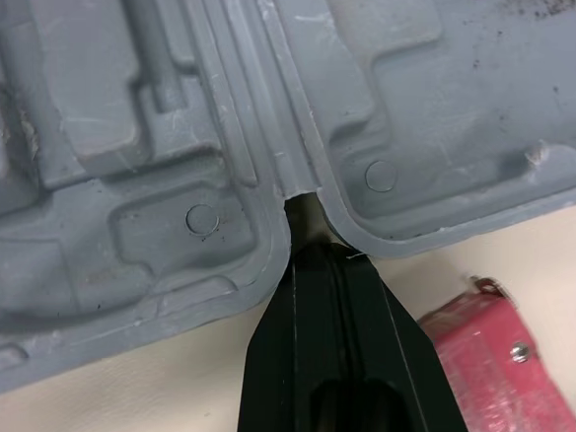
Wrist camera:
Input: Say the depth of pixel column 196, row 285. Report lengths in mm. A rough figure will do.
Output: roughly 83 mm
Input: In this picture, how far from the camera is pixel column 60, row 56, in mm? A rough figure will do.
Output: roughly 84 mm
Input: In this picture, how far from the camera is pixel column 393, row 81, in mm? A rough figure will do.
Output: roughly 103 mm
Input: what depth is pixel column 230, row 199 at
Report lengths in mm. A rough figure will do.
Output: roughly 92 mm
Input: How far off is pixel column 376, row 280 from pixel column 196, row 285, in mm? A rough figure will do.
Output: roughly 38 mm
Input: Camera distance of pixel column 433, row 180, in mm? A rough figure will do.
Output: roughly 100 mm
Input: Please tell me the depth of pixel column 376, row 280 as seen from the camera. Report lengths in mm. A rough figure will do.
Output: roughly 75 mm
